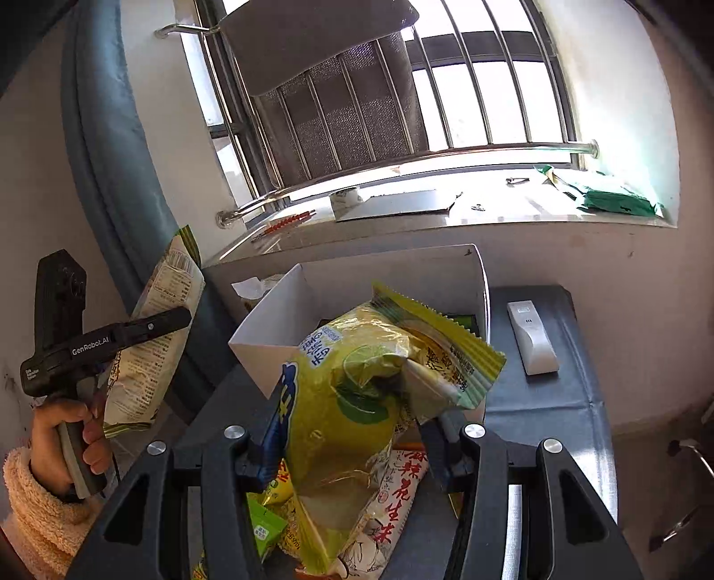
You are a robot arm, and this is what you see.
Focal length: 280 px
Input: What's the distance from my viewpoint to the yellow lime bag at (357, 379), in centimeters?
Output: 8.6 cm, roughly.
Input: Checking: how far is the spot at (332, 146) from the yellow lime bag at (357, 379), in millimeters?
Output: The distance is about 938 mm.
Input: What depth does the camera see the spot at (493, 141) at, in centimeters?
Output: 62.7 cm.
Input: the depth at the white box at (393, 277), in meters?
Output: The white box at (393, 277) sits about 0.412 m away.
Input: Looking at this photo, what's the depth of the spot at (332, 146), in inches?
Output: Estimated at 32.3 in.
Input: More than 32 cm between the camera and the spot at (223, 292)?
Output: Yep.
